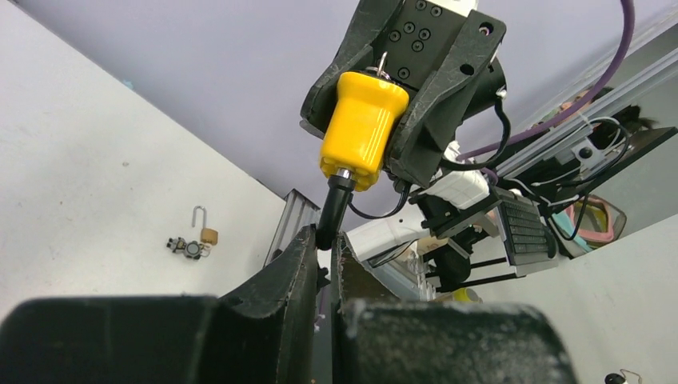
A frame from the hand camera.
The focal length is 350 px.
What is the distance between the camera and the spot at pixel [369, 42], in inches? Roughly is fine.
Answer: 7in.
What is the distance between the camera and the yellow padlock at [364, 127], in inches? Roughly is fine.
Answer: 5in.
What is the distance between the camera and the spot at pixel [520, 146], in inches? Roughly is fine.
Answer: 30in.
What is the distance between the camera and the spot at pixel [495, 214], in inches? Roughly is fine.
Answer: 28in.
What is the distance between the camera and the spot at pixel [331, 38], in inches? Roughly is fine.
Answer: 27in.
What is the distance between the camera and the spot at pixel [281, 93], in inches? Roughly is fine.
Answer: 30in.
